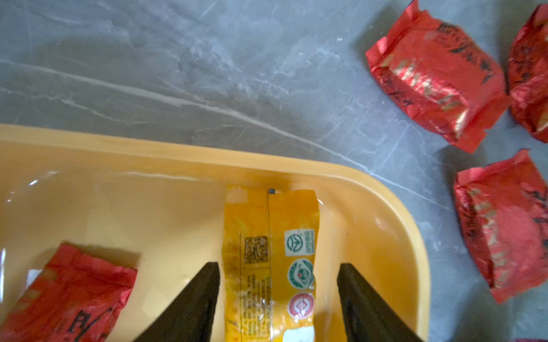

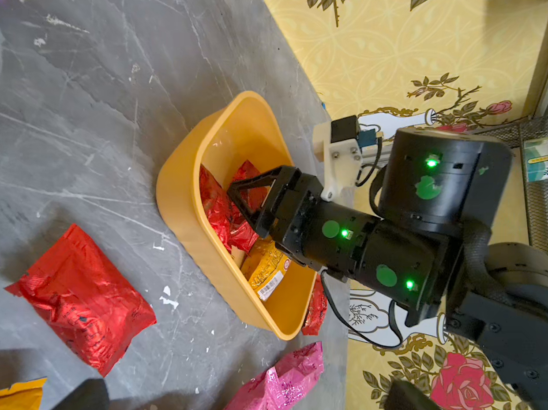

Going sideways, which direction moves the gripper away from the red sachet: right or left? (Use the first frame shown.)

left

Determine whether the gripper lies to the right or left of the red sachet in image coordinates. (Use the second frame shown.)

right

